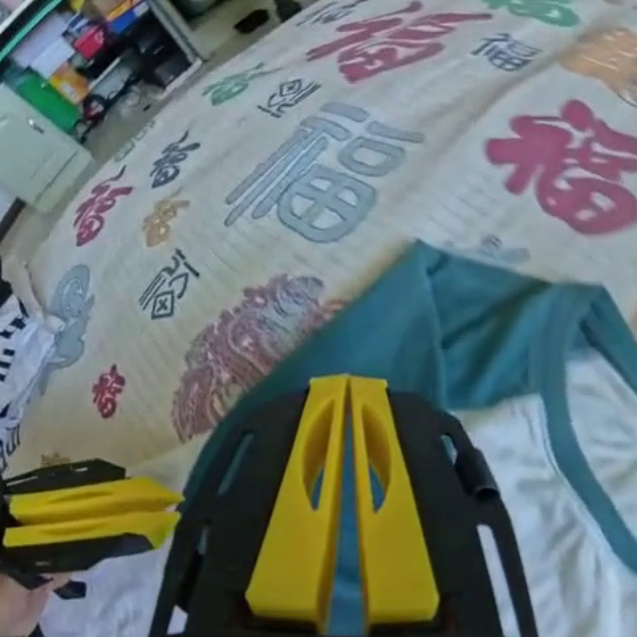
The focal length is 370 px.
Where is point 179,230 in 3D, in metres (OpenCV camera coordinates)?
(-0.153, -0.101, 0.401)

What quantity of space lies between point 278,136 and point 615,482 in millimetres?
445

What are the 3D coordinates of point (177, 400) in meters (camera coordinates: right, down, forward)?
(-0.125, 0.067, 0.309)

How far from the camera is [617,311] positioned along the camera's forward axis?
19.1 cm

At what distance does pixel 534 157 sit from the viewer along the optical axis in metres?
0.273

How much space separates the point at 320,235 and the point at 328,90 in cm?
22.4

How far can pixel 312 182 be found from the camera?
0.349 metres

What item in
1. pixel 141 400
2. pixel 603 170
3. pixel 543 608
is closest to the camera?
pixel 543 608

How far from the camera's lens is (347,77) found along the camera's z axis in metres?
0.413

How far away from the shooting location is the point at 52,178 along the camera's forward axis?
70.45 inches

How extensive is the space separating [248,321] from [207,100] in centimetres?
41.7

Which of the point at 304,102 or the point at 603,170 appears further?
the point at 304,102

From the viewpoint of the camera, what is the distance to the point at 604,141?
25.6cm

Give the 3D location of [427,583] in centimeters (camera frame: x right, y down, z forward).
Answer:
(1.9, 4.6, 5.3)

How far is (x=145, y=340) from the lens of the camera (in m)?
0.354

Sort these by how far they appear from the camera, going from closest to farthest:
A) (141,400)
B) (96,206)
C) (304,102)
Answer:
1. (141,400)
2. (304,102)
3. (96,206)

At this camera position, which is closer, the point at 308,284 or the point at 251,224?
the point at 308,284

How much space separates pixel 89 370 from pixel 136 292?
103 millimetres

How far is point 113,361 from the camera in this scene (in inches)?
14.36

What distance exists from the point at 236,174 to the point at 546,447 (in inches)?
15.37

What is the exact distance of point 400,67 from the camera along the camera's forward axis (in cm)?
38.9

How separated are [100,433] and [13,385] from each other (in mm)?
202
